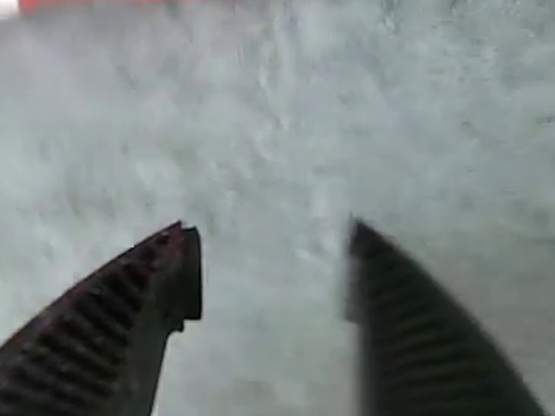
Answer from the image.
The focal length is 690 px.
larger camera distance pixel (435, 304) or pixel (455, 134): pixel (455, 134)
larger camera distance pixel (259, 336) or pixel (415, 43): pixel (259, 336)
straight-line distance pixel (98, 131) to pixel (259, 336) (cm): 8.4
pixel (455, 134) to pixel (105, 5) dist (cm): 10.6
